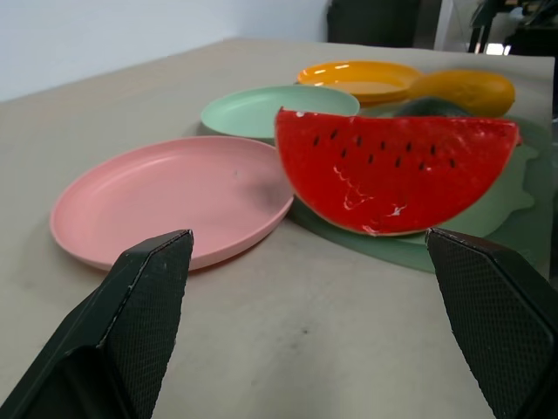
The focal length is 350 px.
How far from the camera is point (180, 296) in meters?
0.092

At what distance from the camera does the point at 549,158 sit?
0.318 metres

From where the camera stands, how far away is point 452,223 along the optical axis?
247 millimetres

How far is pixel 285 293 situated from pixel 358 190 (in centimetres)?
8.4

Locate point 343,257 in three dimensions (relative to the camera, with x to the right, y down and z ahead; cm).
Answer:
(4.3, 3.1, 23.1)

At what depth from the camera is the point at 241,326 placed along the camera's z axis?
19.0cm

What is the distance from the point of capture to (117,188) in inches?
12.32

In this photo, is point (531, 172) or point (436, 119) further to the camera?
point (531, 172)

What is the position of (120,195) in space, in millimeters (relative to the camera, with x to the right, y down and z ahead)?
(-140, -14, 303)

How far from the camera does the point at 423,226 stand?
0.735 feet

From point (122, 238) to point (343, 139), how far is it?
0.570 feet

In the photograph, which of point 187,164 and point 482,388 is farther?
point 187,164

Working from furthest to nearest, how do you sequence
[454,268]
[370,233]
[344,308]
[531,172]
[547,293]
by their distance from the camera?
[531,172] → [370,233] → [344,308] → [454,268] → [547,293]

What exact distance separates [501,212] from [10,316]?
1.103ft

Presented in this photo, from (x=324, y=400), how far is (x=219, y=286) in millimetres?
92

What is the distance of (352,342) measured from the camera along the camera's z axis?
179mm

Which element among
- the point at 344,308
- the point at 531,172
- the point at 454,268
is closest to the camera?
the point at 454,268

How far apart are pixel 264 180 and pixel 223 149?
7.3 centimetres

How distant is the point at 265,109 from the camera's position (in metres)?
0.466

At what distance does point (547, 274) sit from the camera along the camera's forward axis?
0.204 meters

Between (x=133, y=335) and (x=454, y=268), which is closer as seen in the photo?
(x=133, y=335)

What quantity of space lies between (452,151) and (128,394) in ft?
0.701

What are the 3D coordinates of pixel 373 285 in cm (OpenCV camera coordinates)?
(5.8, 4.5, 21.0)
